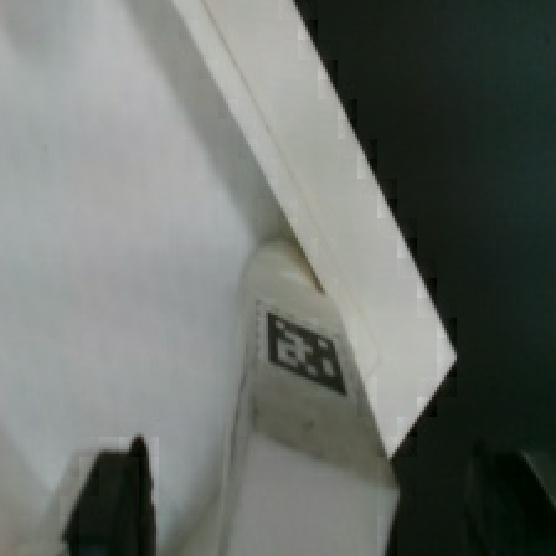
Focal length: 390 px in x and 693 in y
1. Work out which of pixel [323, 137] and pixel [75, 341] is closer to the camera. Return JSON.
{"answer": "pixel [323, 137]"}
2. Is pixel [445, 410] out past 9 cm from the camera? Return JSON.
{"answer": true}
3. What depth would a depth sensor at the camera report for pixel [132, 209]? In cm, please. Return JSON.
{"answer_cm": 15.4}
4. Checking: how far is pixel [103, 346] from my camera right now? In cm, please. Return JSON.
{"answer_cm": 16.2}
